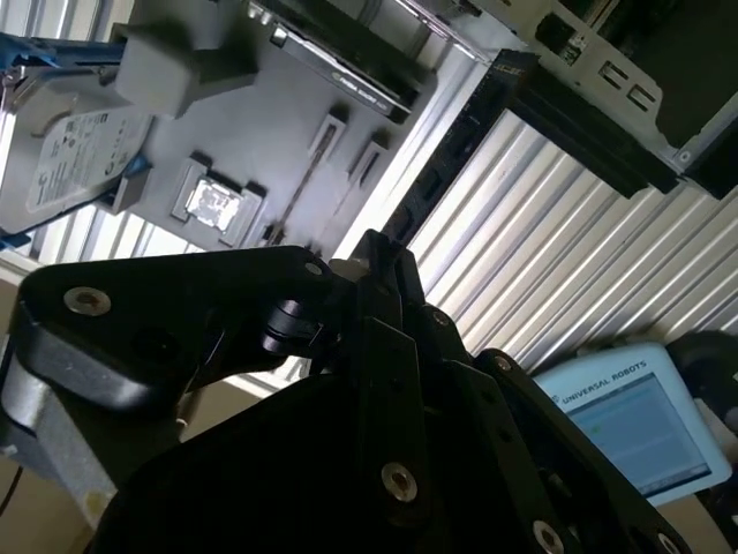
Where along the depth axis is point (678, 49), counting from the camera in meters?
0.265 metres
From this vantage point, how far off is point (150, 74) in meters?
0.200 metres
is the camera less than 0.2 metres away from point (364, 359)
Yes
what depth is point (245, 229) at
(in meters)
0.368 metres
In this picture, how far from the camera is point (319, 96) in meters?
0.329 metres
